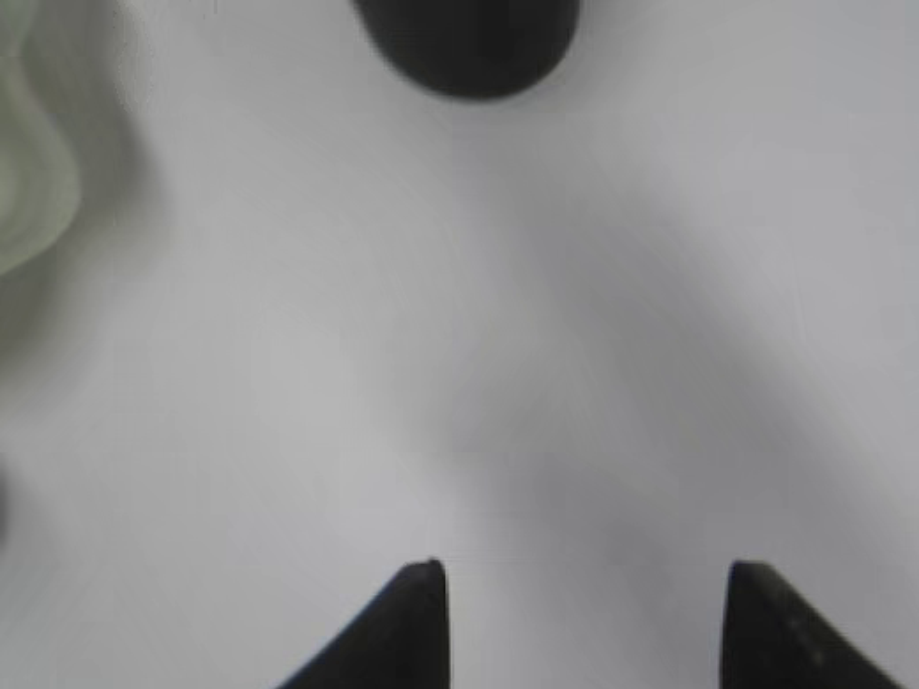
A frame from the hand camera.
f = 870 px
(1) Tell me the sideways distance I'd have to cover to line up with the bottle near 25,181. In metres, please.
Solution: Left 0.158 m
(2) How much up or down, in gripper terms, separates the jaws' aim from the bottle near 25,181, in metres?
Solution: Up 0.039 m
